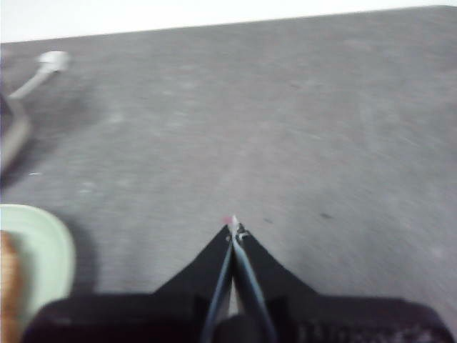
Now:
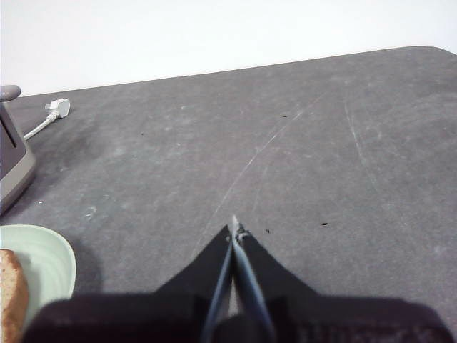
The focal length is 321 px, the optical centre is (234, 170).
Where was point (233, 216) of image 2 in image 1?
[233, 202]
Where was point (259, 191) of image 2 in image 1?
[261, 175]
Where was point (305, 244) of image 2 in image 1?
[304, 239]
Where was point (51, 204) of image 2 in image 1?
[45, 177]
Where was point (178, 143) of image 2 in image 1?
[178, 112]
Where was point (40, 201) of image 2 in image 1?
[33, 172]
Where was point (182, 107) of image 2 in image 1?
[184, 67]
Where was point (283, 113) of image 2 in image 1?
[293, 81]
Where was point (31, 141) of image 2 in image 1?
[24, 98]
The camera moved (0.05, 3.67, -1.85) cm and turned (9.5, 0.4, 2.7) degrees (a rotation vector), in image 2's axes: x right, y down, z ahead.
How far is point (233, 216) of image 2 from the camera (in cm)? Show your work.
In image 1: (233, 202)
Lens distortion: small
With the camera's turn undone = (233, 202) rotated by (-9.5, -0.4, -2.7) degrees = (234, 257)
Disparity in y = 257 - 216 = 41 px
Pixels from centre = 257 - 170 = 87 px
Depth = (focal length * move down - pixels from centre * move ahead) / disparity = (321 * 3.67 - 87 * (-1.85)) / 41 = (1178.07 - (-160.95)) / 41 = 1339.02 / 41 = 32.7 cm
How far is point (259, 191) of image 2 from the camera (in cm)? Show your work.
In image 1: (261, 175)
Lens distortion: small
With the camera's turn undone = (261, 175) rotated by (-9.5, -0.4, -2.7) degrees = (261, 228)
Disparity in y = 228 - 191 = 37 px
Pixels from centre = 228 - 170 = 58 px
Depth = (focal length * move down - pixels from centre * move ahead) / disparity = (321 * 3.67 - 58 * (-1.85)) / 37 = (1178.07 - (-107.3)) / 37 = 1285.37 / 37 = 34.7 cm
